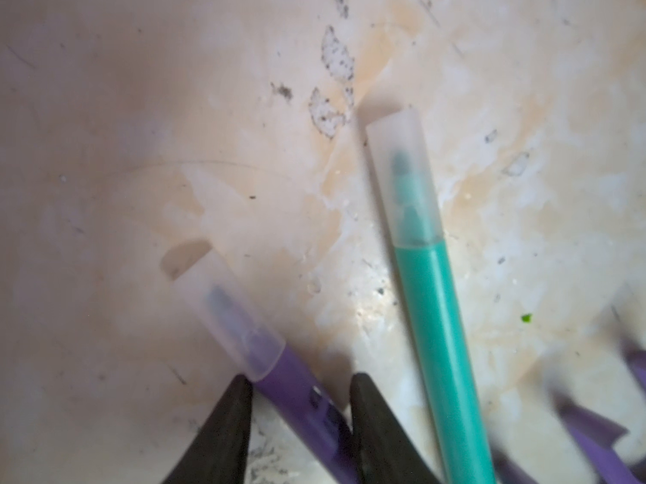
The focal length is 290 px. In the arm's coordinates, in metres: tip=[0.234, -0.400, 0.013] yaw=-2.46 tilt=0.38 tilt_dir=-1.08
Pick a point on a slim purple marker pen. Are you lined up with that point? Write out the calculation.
Slim purple marker pen: at (205, 282)
Going straight down, the gripper lands at: (300, 391)
Offset right in the image: about -0.030 m
Offset up in the image: about 0.035 m
Image right, in the arm's axes = (cos(yaw), sin(yaw)) = (cos(-2.46), sin(-2.46)) = (-0.777, -0.630)
Image up, in the arm's axes = (-sin(yaw), cos(yaw)) = (0.630, -0.777)
Move = offset right * image right + offset up * image up = -0.030 * (-0.777, -0.630) + 0.035 * (0.630, -0.777) = (0.045, -0.008) m
Goal = tip + move = (0.234, -0.400) + (0.045, -0.008) = (0.279, -0.408) m
Distance to move = sqrt(0.045^2 + (-0.008)^2) = 0.046 m
Lined up (within 0.02 m)? 0.046 >= 0.02, so no
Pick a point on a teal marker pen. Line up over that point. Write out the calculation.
Teal marker pen: at (446, 364)
Going straight down, the gripper lands at: (300, 391)
Offset right in the image: about 0.044 m
Offset up in the image: about 0.012 m
Image right, in the arm's axes = (cos(yaw), sin(yaw)) = (cos(-2.46), sin(-2.46)) = (-0.777, -0.630)
Image up, in the arm's axes = (-sin(yaw), cos(yaw)) = (0.630, -0.777)
Move = offset right * image right + offset up * image up = 0.044 * (-0.777, -0.630) + 0.012 * (0.630, -0.777) = (-0.027, -0.037) m
Goal = tip + move = (0.234, -0.400) + (-0.027, -0.037) = (0.207, -0.437) m
Distance to move = sqrt((-0.027)^2 + (-0.037)^2) = 0.046 m
Lined up already (within 0.02 m)? 0.046 >= 0.02, so no
